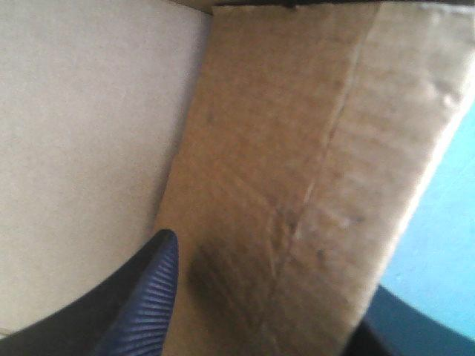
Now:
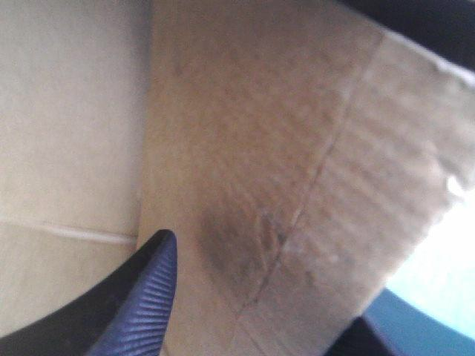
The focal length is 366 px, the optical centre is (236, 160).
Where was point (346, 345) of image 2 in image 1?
on the gripper
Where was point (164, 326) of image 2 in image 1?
on the gripper
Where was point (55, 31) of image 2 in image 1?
out of view
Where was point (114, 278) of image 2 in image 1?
on the gripper
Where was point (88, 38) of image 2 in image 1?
out of view
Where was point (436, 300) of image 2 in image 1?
out of view
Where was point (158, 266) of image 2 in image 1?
on the gripper
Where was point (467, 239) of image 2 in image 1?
out of view
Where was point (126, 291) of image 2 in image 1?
on the gripper
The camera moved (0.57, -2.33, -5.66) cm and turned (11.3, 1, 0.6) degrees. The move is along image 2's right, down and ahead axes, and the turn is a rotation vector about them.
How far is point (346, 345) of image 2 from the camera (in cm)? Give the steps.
Match in image 1: it moves with the camera, so can't triangulate
Depth: about 8.2 cm
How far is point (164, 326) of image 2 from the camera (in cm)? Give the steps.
Match in image 1: it moves with the camera, so can't triangulate
Depth: about 10.7 cm
